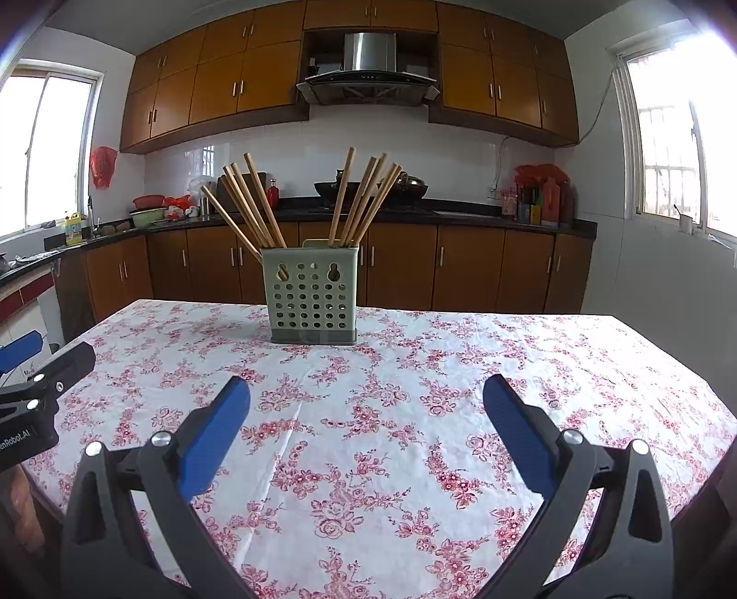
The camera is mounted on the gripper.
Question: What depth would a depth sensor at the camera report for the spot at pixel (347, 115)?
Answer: Around 1.75 meters

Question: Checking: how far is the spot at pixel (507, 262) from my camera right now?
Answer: Around 1.53 meters

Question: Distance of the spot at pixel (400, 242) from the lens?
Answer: Around 1.50 meters

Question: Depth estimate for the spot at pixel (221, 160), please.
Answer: Around 1.84 meters

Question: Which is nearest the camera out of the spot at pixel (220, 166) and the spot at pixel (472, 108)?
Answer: The spot at pixel (472, 108)

